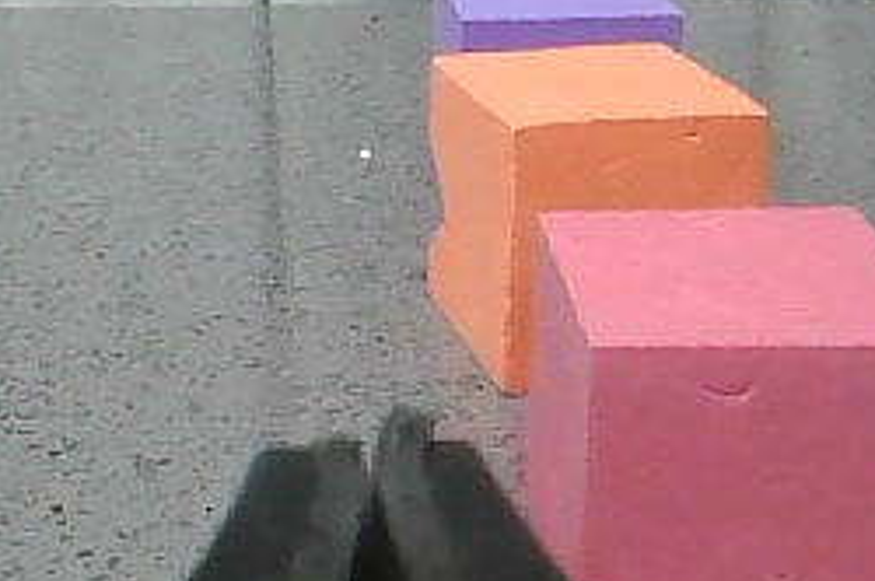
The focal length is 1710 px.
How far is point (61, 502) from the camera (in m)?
0.33
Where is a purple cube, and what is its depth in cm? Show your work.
Pixel: (488, 8)
Endpoints: (438, 11), (676, 7)
Size in pixels = √((676 - 438)² + (11 - 7)²) = 238 px
Physical size ≈ 6.5 cm
Distance = focal length · physical size / size in pixels = 1710 · 6.5 / 238 = 46.7 cm
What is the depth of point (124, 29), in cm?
68.4
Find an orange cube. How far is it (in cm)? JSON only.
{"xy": [575, 124], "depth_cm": 36.0}
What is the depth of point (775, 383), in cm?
26.1
